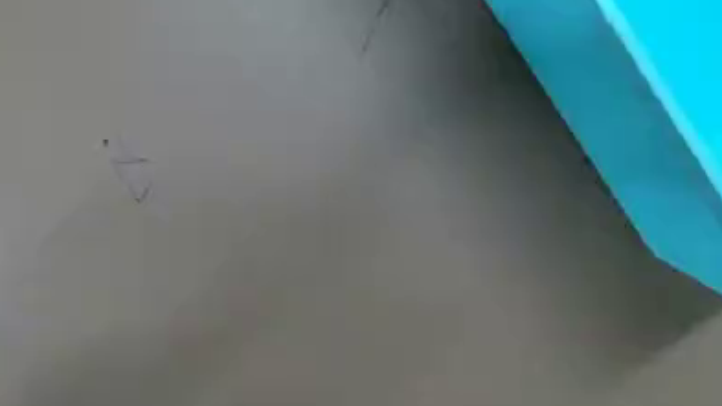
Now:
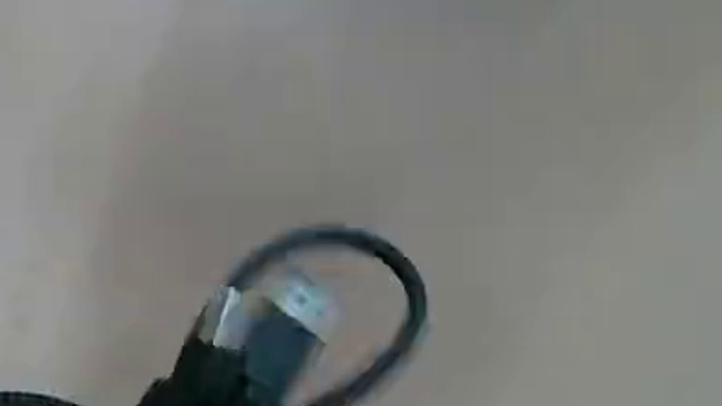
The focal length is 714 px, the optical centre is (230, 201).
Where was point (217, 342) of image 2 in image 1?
moved
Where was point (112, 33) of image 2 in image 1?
[40, 309]
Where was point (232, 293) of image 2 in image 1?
moved
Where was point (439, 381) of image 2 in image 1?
out of view
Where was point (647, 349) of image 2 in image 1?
out of view
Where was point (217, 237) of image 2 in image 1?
out of view
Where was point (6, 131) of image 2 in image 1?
out of view
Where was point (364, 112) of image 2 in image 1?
out of view
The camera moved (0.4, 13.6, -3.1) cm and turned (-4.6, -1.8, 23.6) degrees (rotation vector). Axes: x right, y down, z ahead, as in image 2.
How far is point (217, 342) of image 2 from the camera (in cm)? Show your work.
Match in image 1: it moved, so can't triangulate
Estimated depth ≈ 14.3 cm
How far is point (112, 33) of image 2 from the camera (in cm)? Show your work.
Match in image 1: (40, 309)
Lens distortion: small
With the camera's turn undone = (40, 309) rotated by (4.6, 1.8, -23.6) degrees = (112, 313)
Disparity in y = 313 − 33 = 280 px
Pixels from centre = 313 − 201 = 112 px
Depth = (focal length × move down − pixels from centre × move ahead) ÷ disparity = (714 × 13.6 − 112 × (-3.1)) ÷ 280 = (9710.4 − (-347.2)) ÷ 280 = 10057.6 ÷ 280 = 35.9 cm
